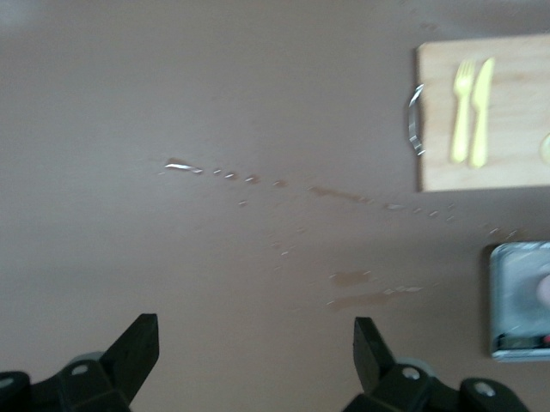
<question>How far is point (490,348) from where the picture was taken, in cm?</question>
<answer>Approx. 58.5 cm</answer>
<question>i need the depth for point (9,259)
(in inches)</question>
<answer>Approx. 23.0 in</answer>
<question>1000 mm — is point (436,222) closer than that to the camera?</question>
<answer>Yes</answer>
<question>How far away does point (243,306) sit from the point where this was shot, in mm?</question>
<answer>Approx. 587 mm</answer>
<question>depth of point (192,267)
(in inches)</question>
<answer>Approx. 22.9 in</answer>
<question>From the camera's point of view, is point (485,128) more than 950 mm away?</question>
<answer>No</answer>
